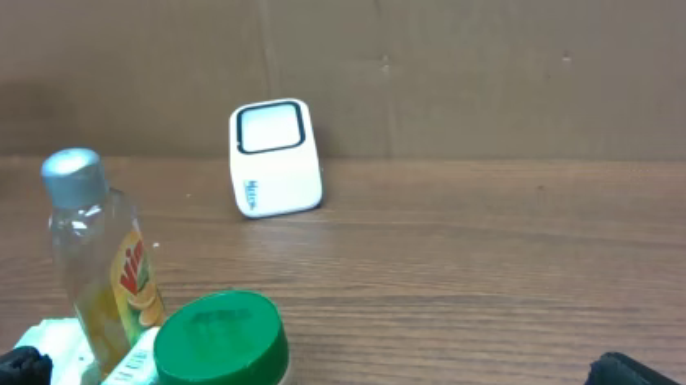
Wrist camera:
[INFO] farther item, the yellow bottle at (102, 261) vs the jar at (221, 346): The yellow bottle
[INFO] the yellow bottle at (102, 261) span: 13cm
